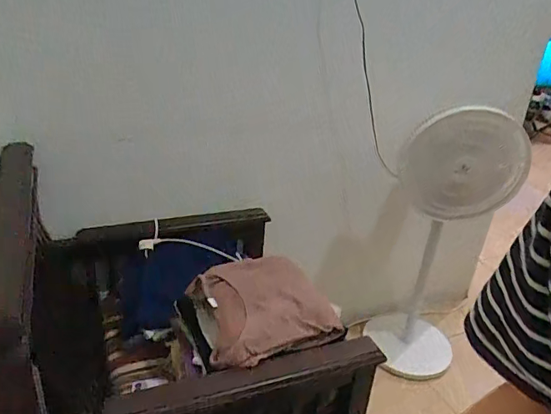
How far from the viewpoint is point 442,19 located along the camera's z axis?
1.201 metres

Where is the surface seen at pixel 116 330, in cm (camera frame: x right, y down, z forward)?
(-38.9, 30.3, 117.2)

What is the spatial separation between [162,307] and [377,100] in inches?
30.75

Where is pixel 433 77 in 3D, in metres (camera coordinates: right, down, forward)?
(0.402, -0.329, 1.216)

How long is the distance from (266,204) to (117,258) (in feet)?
1.436

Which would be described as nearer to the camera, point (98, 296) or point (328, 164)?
point (98, 296)

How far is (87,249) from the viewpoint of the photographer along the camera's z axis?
1.135 m

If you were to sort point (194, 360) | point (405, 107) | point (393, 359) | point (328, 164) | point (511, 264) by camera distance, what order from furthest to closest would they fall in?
point (393, 359) > point (328, 164) > point (405, 107) > point (194, 360) > point (511, 264)

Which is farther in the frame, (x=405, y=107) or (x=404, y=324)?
(x=404, y=324)

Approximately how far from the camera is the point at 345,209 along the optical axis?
1595 millimetres

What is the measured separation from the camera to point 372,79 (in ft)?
4.103

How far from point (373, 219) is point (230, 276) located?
83.3 centimetres

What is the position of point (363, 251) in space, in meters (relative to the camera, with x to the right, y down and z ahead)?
(0.316, 0.161, 1.730)

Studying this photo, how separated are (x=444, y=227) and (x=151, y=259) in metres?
0.968

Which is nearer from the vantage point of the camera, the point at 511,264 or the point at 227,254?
the point at 511,264

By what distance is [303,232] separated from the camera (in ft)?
5.098

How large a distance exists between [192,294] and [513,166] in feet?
3.098

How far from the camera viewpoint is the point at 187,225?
1294 mm

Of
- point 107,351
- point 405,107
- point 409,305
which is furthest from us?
point 409,305

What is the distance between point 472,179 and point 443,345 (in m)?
0.710

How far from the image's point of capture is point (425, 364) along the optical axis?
65.60 inches

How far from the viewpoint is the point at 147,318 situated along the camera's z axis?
122.4 cm

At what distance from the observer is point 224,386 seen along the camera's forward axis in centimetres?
79.8
